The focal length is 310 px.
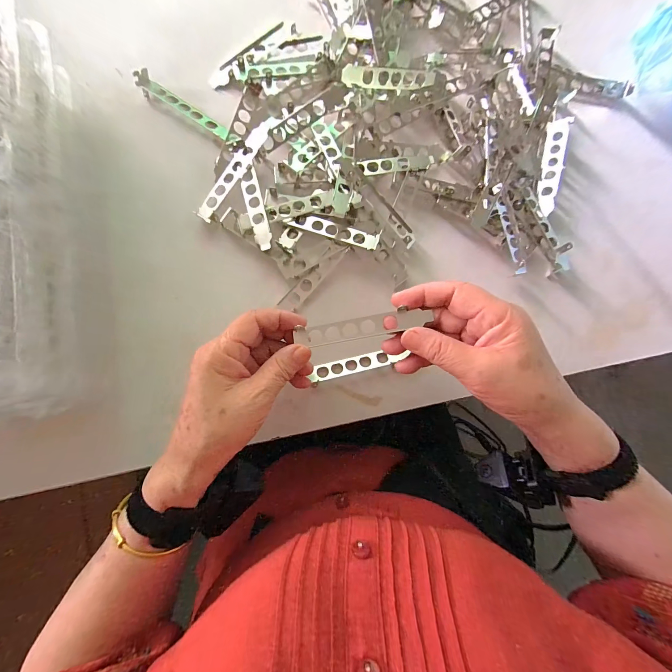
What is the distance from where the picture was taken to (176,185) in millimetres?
338

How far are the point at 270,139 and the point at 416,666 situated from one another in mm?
433

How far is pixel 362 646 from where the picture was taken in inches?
6.84

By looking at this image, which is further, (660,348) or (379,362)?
(660,348)

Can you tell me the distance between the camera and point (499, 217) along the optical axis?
346 millimetres

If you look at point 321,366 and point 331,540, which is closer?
point 331,540

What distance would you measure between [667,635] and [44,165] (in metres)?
0.589

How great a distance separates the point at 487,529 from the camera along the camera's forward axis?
0.311 m

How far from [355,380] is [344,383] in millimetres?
12

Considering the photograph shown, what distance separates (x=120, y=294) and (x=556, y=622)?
427 mm

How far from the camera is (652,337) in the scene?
0.356m

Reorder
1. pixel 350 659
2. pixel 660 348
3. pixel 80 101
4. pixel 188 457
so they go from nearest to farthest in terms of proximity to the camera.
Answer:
pixel 350 659
pixel 188 457
pixel 80 101
pixel 660 348

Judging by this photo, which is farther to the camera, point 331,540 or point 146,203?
point 146,203

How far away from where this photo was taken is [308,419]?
0.324m

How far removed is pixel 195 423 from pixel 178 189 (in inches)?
10.31

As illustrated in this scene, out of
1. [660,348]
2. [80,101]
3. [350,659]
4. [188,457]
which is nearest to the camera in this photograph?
[350,659]

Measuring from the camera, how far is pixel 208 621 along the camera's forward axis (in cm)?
20.3

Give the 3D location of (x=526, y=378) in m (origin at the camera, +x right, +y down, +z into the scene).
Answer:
(0.133, 0.030, 0.216)

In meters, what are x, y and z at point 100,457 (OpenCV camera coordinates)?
(-0.244, 0.125, 0.319)

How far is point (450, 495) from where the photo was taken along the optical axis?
0.336m

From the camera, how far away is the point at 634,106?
0.384 meters

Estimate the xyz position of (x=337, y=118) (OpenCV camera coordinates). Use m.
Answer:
(0.001, -0.248, 0.352)

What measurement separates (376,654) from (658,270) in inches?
19.76
